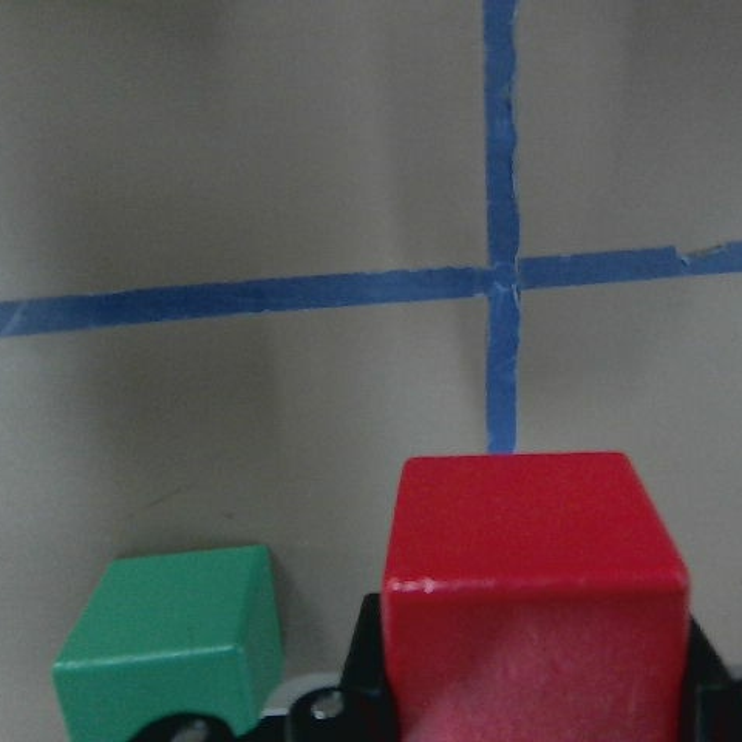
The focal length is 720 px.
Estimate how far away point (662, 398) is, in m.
0.24
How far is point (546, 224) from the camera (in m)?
0.21
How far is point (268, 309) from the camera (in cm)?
21.0
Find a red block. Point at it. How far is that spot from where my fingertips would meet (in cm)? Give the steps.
Where the fingertips would meet: at (519, 630), depth ≈ 16.0 cm
Red block: at (537, 583), depth ≈ 11.4 cm
Ahead = object depth - fingertip depth = 11.4 - 16.0 = -4.6 cm
Right of the fingertips ≈ -0.1 cm
Down from the fingertips ≈ -2.4 cm
Distance = √(ahead² + right² + down²) = √((-4.6)² + (-0.1)² + (-2.4)²) = 5.2 cm
